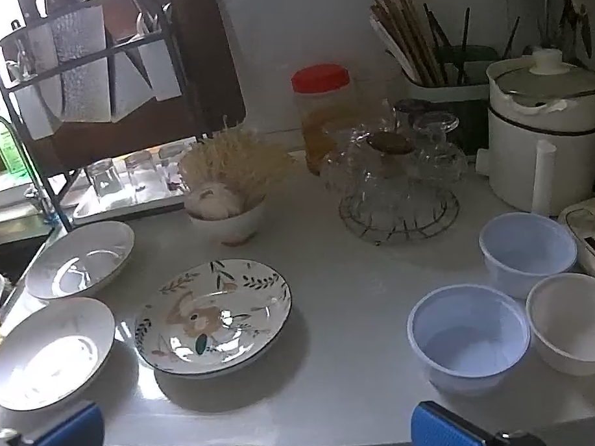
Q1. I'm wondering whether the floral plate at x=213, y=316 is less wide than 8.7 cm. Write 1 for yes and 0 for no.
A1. 0

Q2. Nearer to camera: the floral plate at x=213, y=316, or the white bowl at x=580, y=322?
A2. the white bowl

